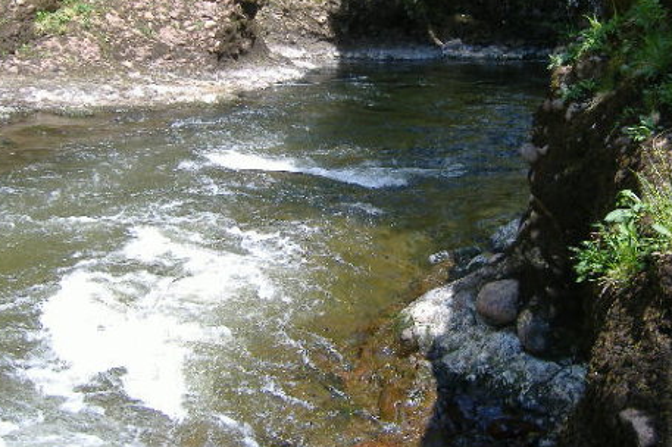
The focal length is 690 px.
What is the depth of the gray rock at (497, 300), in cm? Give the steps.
Edge pixels: (499, 279), (498, 327)
Actual span: about 32.7 cm
Span in pixels = sqrt((499 - 498)^2 + (327 - 279)^2) = 48 px
Depth = focal length * actual span / span in pixels = 690 * 32.7 / 48 = 470.1 cm
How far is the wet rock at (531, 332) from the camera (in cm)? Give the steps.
Edge pixels: (533, 310), (533, 354)
Actual span: about 27.8 cm
Span in pixels = 354 - 310 = 44 px
Depth = focal length * actual span / span in pixels = 690 * 27.8 / 44 = 436.0 cm
